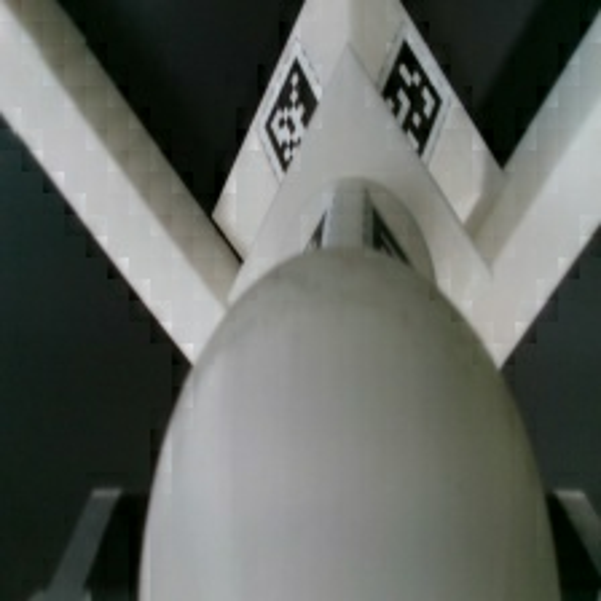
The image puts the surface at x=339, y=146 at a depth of 11.9 cm.
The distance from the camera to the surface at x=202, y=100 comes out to 18.2 cm.
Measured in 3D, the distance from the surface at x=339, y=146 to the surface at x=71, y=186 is 11.1 cm.
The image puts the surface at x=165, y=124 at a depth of 18.6 cm.
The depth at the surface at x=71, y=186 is 16.5 cm.
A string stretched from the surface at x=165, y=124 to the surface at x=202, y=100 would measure 1.8 cm.
